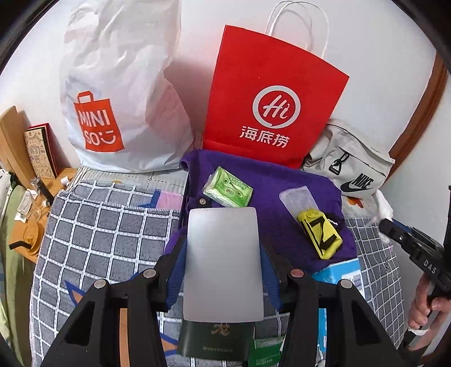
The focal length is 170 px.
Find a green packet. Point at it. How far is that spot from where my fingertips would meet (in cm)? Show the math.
Where the fingertips would meet: pixel (222, 241), depth ≈ 13.1 cm
Green packet: pixel (226, 189), depth ≈ 29.0 cm
Forward = object depth - fingertip depth = 29.0 - 13.1 = 15.9 cm
Right of the fingertips ≈ 0.6 cm
Down from the fingertips ≈ -4.6 cm
Straight-line distance = sqrt(forward^2 + right^2 + down^2) = sqrt(15.9^2 + 0.6^2 + (-4.6)^2) = 16.6 cm
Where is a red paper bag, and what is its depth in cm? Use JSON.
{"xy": [274, 96], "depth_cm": 24.1}
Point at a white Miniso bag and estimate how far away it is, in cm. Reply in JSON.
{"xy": [127, 120], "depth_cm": 18.4}
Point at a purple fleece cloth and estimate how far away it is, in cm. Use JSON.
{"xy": [268, 179], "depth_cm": 35.8}
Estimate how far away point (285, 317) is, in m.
0.208
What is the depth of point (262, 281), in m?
0.101
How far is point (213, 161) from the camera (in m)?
0.328
